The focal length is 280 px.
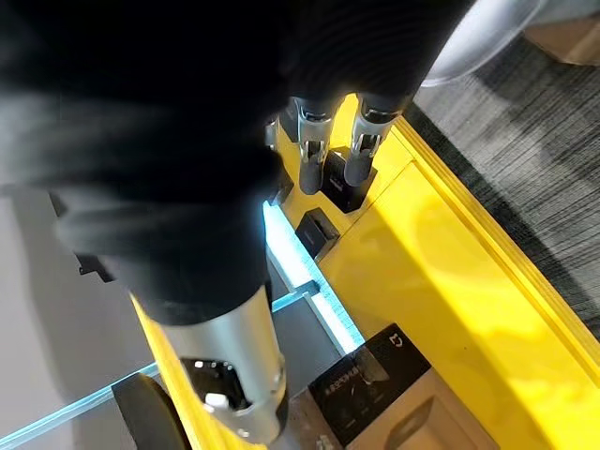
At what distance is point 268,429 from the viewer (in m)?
0.111

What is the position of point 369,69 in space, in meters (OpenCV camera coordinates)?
(0.021, -0.044, 0.075)

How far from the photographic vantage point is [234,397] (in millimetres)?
93

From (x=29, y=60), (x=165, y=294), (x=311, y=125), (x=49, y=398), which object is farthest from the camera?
(x=49, y=398)

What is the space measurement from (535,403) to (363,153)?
0.491m

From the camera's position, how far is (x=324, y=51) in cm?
6.6

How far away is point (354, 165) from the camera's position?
0.555 feet

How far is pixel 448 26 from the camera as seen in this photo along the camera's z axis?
0.069 metres

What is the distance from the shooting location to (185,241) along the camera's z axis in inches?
2.47

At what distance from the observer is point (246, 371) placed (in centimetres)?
9.1

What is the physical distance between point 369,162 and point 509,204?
54.6 centimetres

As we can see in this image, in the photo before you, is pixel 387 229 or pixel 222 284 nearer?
pixel 222 284

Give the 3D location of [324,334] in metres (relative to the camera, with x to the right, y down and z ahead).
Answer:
(0.096, 0.289, 0.832)

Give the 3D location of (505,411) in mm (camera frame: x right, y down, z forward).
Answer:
(336, 276, 441)

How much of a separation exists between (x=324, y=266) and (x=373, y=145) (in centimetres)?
59.3

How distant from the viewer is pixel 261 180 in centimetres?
6.6

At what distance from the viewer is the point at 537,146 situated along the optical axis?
50.1 cm

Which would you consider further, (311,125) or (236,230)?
(311,125)

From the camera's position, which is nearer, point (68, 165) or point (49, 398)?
point (68, 165)

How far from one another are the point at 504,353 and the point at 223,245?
1.706ft

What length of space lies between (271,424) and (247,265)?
0.244 feet

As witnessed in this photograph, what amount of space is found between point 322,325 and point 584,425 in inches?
21.40

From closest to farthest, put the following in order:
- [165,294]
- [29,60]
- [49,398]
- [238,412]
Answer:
[29,60], [165,294], [238,412], [49,398]
